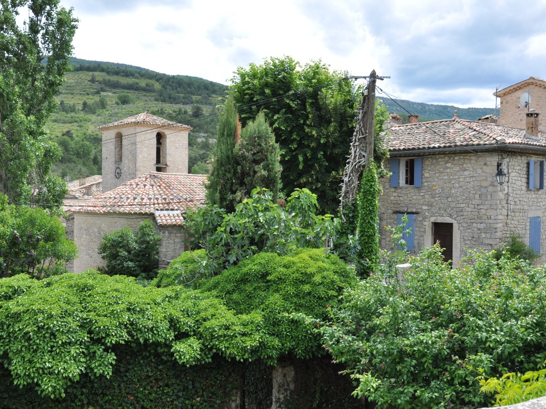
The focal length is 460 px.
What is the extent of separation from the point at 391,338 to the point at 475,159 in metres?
12.6

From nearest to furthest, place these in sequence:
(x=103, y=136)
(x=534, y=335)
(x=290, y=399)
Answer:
(x=534, y=335), (x=290, y=399), (x=103, y=136)

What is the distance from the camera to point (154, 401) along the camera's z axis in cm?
814

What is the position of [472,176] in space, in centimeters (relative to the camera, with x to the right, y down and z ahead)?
(739, -105, 1728)

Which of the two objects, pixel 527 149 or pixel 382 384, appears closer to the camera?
pixel 382 384

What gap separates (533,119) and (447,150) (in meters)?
5.22

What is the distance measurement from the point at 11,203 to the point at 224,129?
7418mm

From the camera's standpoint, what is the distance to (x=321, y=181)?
1671 cm

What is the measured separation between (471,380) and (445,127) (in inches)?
617

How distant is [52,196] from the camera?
50.8ft

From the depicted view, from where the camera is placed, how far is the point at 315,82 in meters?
17.2

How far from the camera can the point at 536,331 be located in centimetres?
612

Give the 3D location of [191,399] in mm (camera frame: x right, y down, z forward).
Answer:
(-1496, 3578, 8391)

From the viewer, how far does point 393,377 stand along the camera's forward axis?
649 cm

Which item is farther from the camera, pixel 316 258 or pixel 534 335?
pixel 316 258

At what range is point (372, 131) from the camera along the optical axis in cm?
1080

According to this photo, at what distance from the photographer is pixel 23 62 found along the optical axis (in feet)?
49.3

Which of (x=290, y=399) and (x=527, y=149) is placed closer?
(x=290, y=399)

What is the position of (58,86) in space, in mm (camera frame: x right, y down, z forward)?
(-7550, -4172, 15995)

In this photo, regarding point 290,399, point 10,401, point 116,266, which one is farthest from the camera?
point 116,266

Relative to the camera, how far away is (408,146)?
18757 mm

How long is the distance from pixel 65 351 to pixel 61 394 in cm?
81

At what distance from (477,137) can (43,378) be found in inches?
634
